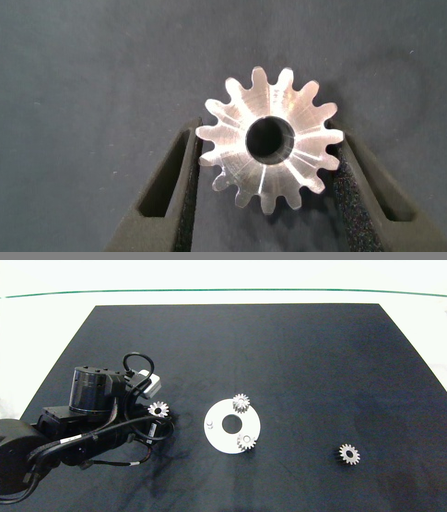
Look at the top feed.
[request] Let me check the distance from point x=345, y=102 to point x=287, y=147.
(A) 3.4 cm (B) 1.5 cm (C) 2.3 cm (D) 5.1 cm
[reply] D
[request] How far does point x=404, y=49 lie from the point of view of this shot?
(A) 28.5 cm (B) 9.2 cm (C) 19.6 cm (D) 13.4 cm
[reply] D
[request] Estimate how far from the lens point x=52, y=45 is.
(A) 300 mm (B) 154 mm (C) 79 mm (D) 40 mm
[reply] B
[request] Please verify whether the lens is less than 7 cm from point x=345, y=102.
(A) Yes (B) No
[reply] B
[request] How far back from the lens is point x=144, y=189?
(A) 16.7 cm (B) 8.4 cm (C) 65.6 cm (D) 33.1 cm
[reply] B
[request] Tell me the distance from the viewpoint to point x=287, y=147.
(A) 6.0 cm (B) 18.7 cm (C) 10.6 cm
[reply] C
